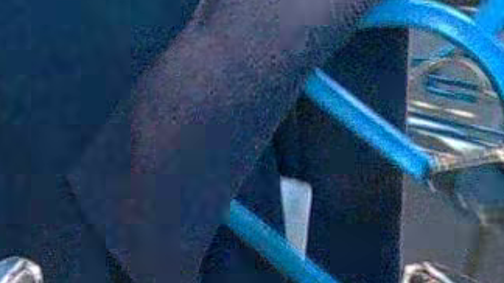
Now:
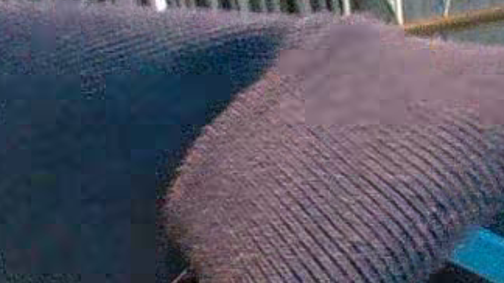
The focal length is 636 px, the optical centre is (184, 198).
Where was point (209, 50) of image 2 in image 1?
moved
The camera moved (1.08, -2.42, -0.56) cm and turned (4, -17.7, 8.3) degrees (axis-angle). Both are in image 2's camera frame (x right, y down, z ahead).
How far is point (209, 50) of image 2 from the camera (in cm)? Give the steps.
Same point in image 1: it moved, so can't triangulate
Estimated depth ≈ 9.6 cm
